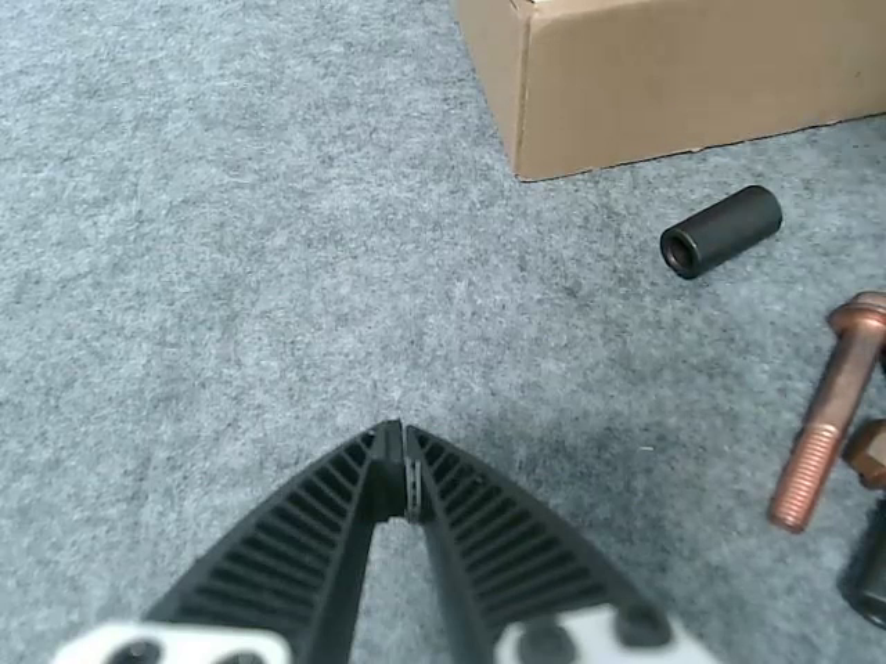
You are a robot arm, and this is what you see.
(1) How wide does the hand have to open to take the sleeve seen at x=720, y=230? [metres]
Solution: I'd estimate 0.017 metres.
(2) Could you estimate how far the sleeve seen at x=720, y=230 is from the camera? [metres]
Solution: Approximately 0.195 metres.
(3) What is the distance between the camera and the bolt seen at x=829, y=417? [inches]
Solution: Roughly 6.7 inches from the viewpoint.
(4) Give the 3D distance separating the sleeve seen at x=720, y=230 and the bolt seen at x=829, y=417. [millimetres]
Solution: I get 63 millimetres.
